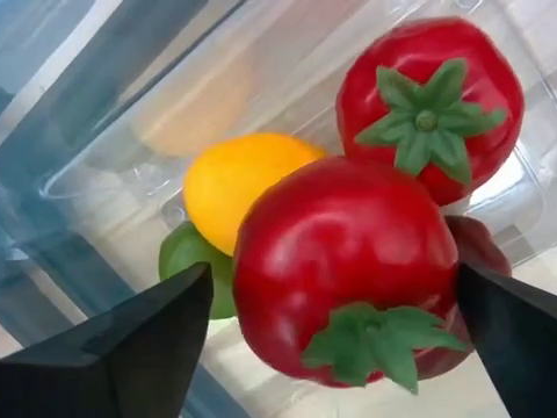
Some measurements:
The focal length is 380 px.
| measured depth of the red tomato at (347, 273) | 9 cm. |
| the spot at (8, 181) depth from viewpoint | 22 cm. |
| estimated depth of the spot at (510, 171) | 18 cm. |
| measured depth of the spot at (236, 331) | 24 cm. |
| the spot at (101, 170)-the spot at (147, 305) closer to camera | The spot at (147, 305). |
